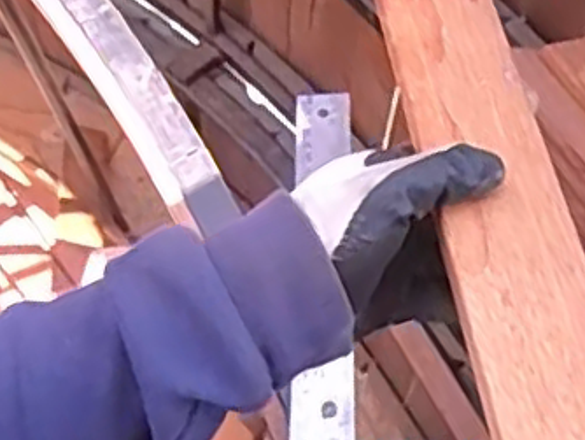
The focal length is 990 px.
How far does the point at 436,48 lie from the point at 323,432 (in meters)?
0.224

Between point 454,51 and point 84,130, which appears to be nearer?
point 454,51

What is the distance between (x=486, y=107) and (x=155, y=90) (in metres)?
0.275

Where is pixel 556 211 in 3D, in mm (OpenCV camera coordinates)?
(125, -4, 459)

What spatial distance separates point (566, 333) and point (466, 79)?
0.499ft

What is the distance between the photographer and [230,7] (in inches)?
52.11

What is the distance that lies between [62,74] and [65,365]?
127.7cm

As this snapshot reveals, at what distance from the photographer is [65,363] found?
41.6cm

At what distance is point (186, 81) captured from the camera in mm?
1359

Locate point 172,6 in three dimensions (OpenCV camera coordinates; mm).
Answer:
(-164, -295, 1372)

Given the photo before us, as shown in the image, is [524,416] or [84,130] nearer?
[524,416]

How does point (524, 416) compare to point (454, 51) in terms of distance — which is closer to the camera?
point (524, 416)

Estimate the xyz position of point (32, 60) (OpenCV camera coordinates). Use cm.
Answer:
(-41.9, -25.9, 163.7)

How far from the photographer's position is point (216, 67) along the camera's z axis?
1.352m

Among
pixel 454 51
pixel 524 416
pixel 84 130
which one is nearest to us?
pixel 524 416

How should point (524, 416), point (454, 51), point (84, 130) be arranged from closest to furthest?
point (524, 416) < point (454, 51) < point (84, 130)

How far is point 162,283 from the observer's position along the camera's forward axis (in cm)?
41.1

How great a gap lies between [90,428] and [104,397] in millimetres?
16

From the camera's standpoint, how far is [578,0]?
90.4 cm

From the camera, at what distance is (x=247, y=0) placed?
4.283 ft

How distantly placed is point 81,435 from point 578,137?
1.119 ft

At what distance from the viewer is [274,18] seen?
1299 mm

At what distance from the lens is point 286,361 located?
0.424 m
